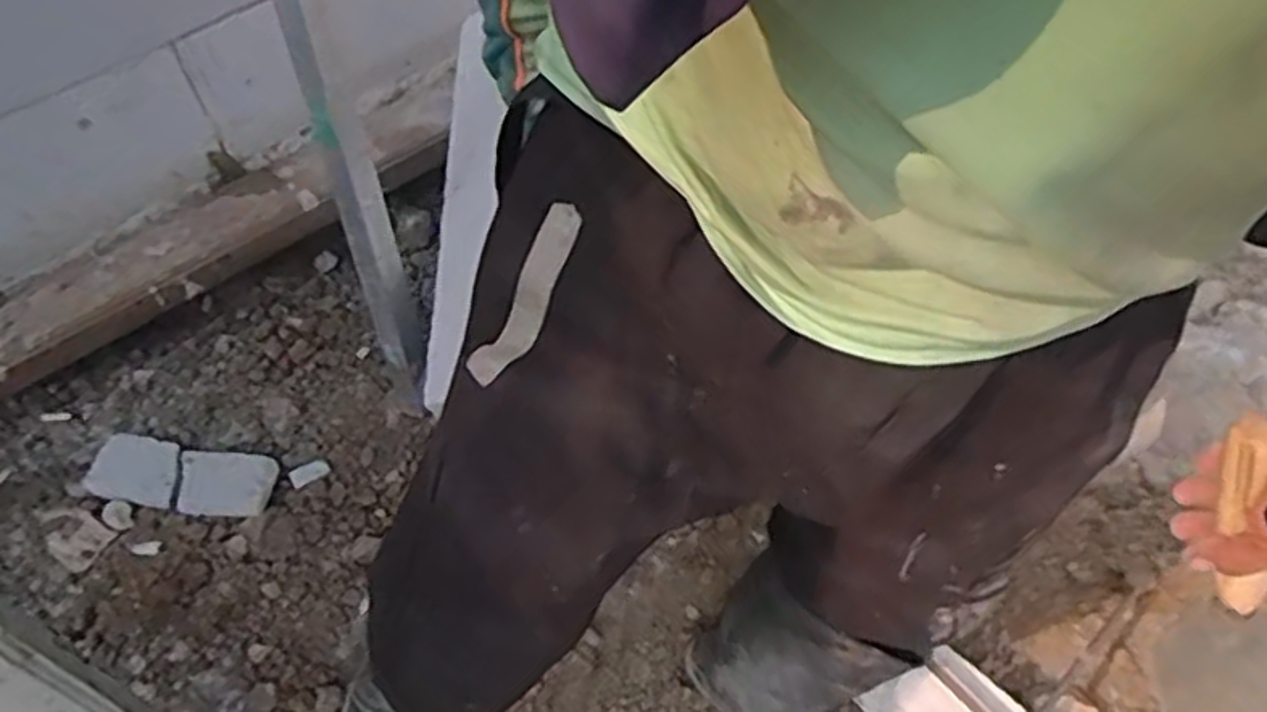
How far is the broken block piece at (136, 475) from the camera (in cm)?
113.1
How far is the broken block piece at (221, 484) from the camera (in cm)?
112.7
